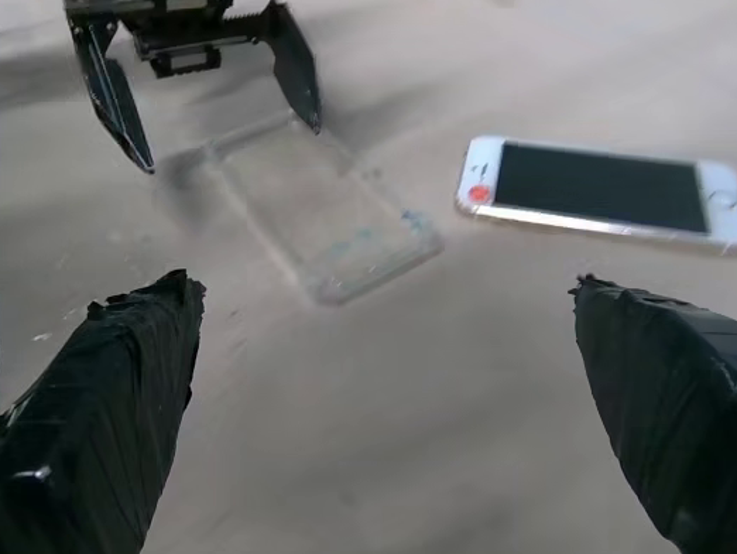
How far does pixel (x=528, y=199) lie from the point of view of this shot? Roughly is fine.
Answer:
approx. 24 cm
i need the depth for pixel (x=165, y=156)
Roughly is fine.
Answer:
approx. 28 cm
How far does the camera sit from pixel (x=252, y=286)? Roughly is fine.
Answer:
approx. 22 cm
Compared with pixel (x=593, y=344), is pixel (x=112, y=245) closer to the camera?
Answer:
nope
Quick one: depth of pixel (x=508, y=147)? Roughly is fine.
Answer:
approx. 27 cm
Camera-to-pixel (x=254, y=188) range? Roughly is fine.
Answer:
approx. 26 cm
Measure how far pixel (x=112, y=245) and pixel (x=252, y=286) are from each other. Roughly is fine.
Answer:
approx. 7 cm
